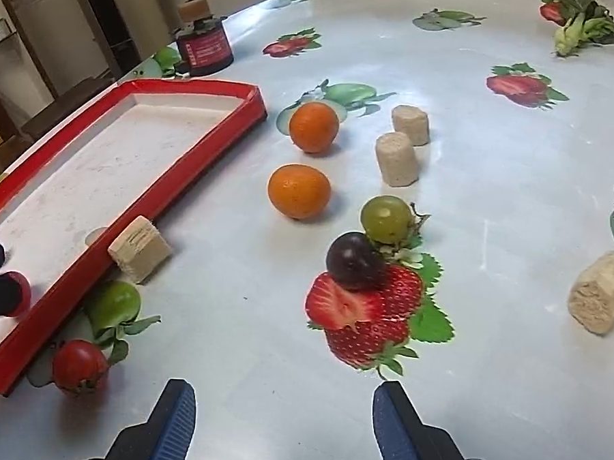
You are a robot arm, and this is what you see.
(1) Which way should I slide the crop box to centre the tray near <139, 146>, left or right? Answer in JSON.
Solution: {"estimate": "left"}
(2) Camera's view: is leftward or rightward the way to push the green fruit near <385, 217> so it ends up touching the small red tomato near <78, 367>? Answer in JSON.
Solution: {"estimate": "leftward"}
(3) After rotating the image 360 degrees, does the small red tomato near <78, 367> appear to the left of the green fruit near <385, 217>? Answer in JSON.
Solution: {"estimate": "yes"}
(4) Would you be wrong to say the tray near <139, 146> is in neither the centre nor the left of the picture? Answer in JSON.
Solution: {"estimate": "yes"}
